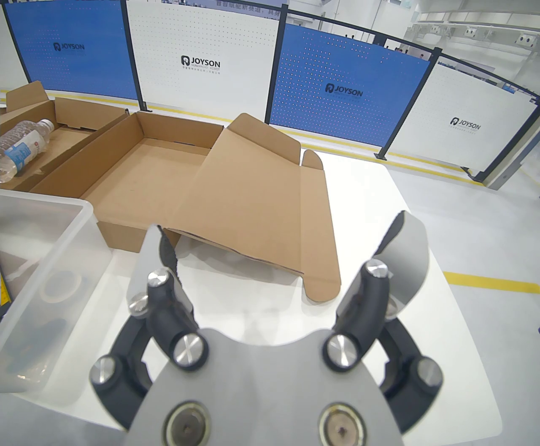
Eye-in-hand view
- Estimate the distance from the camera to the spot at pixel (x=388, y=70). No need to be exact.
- I'd estimate 1.9 m.
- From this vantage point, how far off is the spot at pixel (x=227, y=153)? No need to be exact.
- Depth: 0.4 m.
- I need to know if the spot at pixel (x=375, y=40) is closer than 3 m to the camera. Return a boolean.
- true
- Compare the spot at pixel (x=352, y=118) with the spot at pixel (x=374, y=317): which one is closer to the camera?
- Looks like the spot at pixel (x=374, y=317).
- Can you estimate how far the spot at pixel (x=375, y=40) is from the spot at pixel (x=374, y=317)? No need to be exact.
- Around 2.6 m.
